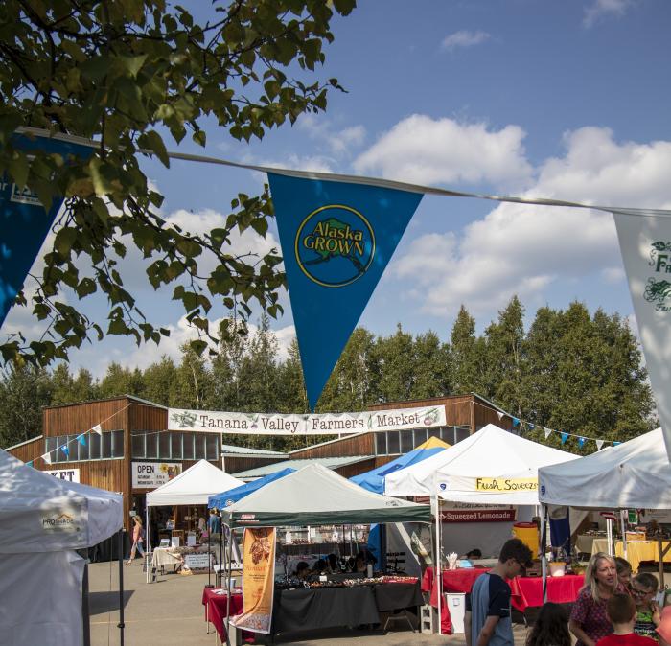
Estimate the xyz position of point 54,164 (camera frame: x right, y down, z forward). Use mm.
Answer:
(-1202, -678, 3453)

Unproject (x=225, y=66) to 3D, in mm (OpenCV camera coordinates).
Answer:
(-785, -1835, 5781)

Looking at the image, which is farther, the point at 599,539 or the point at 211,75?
the point at 599,539

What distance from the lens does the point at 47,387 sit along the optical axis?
67.1 meters

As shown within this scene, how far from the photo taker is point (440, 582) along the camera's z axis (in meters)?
12.8

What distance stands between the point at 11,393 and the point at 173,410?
34279mm

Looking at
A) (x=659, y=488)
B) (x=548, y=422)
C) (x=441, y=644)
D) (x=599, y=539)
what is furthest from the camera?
(x=548, y=422)

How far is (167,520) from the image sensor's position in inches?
1378

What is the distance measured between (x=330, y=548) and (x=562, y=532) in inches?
297

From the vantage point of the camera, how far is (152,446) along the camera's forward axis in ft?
113

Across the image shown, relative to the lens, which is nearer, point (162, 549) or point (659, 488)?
point (659, 488)

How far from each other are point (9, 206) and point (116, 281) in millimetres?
1796

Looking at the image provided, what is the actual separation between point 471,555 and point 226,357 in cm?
3841

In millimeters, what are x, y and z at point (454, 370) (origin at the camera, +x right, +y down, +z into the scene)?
(8475, 3369, 57375)

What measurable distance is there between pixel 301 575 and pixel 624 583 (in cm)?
763

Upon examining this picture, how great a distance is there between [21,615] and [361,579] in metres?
7.31

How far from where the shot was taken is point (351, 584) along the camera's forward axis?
12625 mm

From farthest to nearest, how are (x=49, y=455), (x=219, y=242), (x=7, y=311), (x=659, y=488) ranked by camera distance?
1. (x=49, y=455)
2. (x=659, y=488)
3. (x=219, y=242)
4. (x=7, y=311)

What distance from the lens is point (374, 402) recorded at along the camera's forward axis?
60.8 m

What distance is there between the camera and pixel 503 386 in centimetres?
5025

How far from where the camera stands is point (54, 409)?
36656 mm

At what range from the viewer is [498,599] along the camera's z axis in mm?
5363
